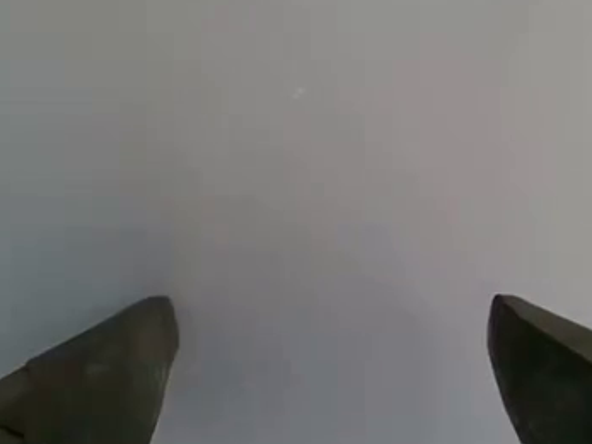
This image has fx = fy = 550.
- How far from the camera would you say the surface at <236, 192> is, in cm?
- Depth: 10.7 cm.
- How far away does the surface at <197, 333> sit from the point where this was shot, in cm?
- Roughly 10.6 cm from the viewpoint.
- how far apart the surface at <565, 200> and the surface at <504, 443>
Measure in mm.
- I get 58 mm.
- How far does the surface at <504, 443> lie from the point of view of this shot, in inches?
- It's roughly 5.1 in from the lens.
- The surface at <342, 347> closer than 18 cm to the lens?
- Yes.
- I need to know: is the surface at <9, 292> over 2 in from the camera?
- Yes.
